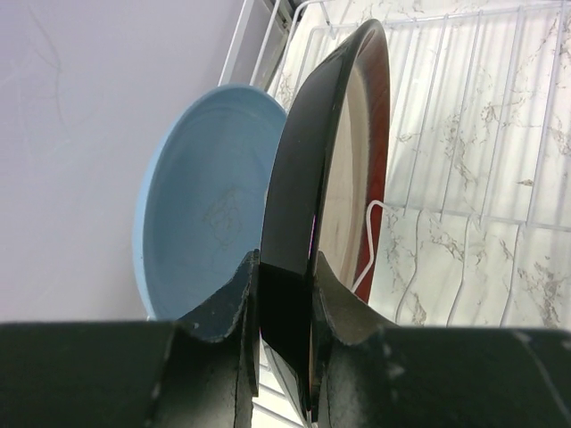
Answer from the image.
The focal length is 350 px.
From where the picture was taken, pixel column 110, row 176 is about 35.1cm away.
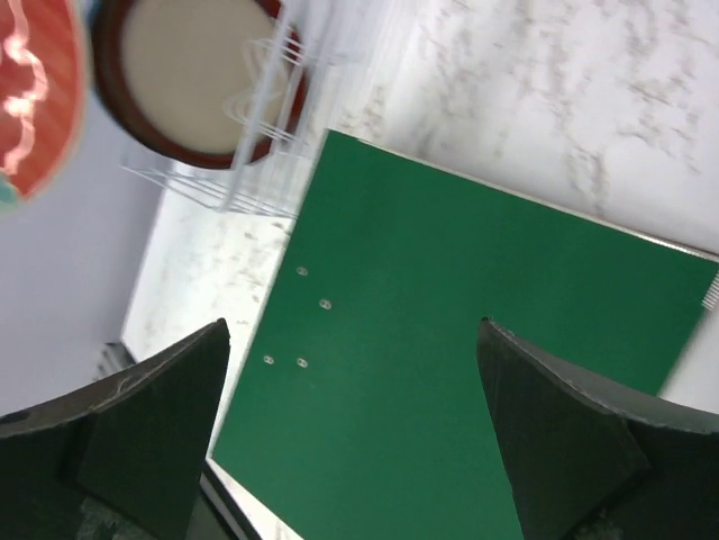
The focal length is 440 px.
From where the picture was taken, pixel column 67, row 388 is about 80.7cm away.
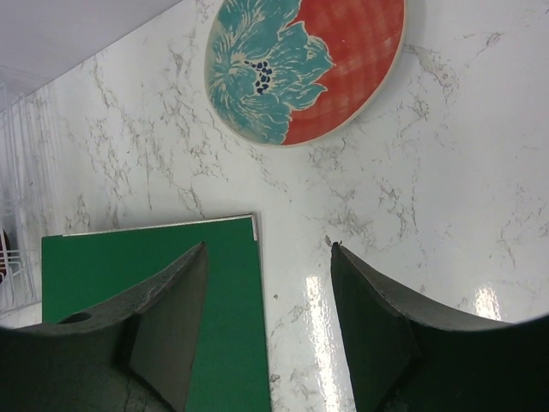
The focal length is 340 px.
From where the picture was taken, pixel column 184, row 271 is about 11.0cm away.
